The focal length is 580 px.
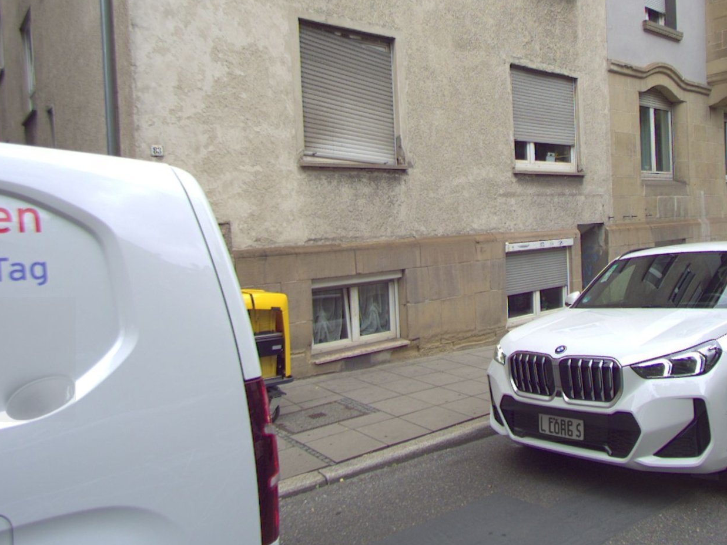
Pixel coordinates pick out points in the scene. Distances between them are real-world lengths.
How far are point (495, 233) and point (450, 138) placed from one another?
5.19 feet

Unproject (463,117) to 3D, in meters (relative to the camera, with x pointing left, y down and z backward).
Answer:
(-1.52, -2.20, -8.42)

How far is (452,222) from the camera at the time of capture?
330 inches

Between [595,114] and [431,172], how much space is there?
4306 millimetres

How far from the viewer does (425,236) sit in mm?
8010

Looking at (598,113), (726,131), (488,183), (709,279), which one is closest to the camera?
(709,279)

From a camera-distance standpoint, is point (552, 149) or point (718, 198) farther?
point (718, 198)

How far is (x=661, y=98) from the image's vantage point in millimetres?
12237

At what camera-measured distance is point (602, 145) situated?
10.5m

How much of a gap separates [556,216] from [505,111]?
2020 mm

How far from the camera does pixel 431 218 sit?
8.13m

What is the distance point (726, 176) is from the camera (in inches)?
543

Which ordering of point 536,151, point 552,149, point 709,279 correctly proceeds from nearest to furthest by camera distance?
point 709,279
point 536,151
point 552,149

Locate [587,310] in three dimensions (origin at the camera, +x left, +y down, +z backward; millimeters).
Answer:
(-1810, 293, -4573)

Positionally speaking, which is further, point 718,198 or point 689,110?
point 718,198

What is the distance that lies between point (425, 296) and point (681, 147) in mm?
8473

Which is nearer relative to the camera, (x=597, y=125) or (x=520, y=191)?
(x=520, y=191)

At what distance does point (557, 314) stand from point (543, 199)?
5.20m

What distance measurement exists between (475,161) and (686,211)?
6.78 metres

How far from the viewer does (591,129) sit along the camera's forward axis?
10.3 metres

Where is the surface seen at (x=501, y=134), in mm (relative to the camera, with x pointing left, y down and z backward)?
(-2212, -2081, -8912)

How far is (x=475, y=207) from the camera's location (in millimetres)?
8614

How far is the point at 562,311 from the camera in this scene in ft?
15.9
